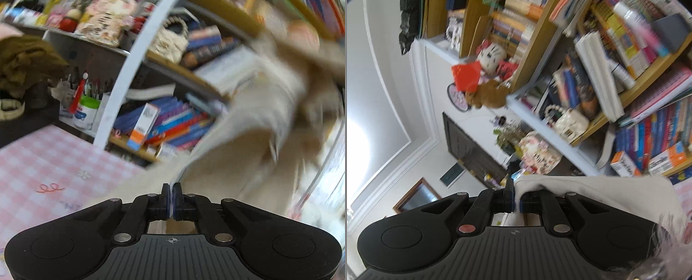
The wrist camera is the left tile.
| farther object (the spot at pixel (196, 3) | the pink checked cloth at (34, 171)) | the spot at pixel (196, 3) |
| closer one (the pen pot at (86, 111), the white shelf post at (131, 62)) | the white shelf post |
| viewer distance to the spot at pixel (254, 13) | 19.5 in |
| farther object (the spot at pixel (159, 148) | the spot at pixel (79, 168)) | the spot at pixel (159, 148) |
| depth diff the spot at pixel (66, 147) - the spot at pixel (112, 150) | -4.0 in |
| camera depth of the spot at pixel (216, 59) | 20.9 in |
